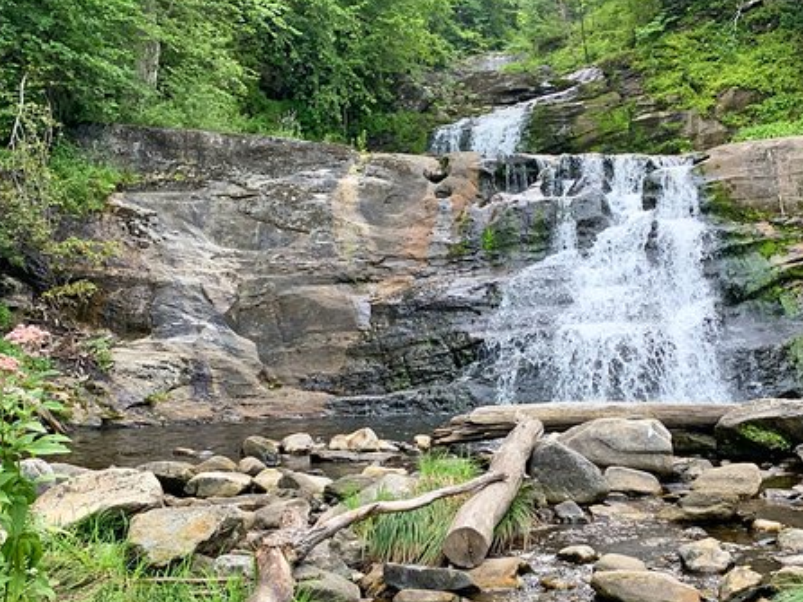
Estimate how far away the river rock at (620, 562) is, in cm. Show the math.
Endpoints: (594, 564), (645, 564)
Actual size ≈ 32.2 cm
Size in the image = 645 - 594 = 51 px
Focal length ≈ 750 px
Distance = focal length × actual size / size in the image = 750 × 32.2 / 51 = 473.5 cm
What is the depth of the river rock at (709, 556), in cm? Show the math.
Endpoints: (678, 556), (733, 556)
Actual size ≈ 35.0 cm
Size in the image = 733 - 678 = 55 px
Distance = focal length × actual size / size in the image = 750 × 35.0 / 55 = 477.3 cm
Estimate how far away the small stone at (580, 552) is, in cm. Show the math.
Endpoints: (556, 554), (598, 554)
Actual size ≈ 27.8 cm
Size in the image = 598 - 556 = 42 px
Distance = focal length × actual size / size in the image = 750 × 27.8 / 42 = 496.4 cm
